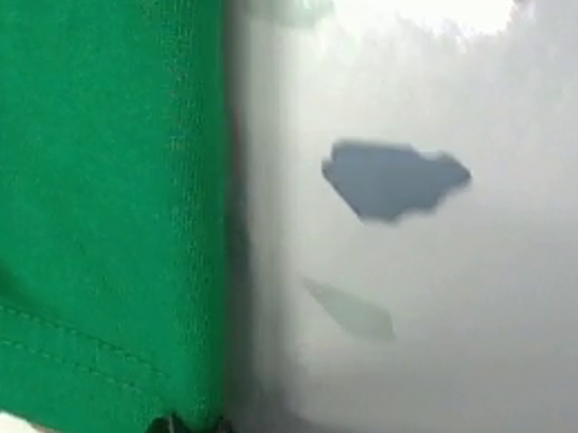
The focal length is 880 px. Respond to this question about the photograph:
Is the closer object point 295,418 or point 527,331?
point 527,331

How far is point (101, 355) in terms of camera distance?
0.490 feet

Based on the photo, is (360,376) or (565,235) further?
(360,376)

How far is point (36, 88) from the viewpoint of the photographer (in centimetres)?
13.4

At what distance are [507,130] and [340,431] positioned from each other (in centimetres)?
5.6

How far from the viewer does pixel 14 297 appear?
6.17 inches

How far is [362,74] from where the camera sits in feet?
0.37

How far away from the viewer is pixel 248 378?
142 mm

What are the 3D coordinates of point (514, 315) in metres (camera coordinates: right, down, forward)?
(0.029, 0.013, 0.114)

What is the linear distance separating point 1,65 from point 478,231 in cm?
7.7

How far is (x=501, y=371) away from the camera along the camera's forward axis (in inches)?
4.66

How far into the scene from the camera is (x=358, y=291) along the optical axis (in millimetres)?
125

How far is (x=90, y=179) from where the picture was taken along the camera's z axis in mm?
135

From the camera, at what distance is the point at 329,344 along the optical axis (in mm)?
132

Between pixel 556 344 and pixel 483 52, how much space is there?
3.7 cm

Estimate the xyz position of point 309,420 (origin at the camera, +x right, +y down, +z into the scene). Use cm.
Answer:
(0.3, 3.3, 13.9)

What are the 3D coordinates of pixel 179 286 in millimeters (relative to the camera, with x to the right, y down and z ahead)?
(-16, 11, 131)

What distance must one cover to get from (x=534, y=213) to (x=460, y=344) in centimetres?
2.2

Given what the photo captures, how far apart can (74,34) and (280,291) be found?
0.156 feet

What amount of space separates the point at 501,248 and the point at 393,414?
0.106ft
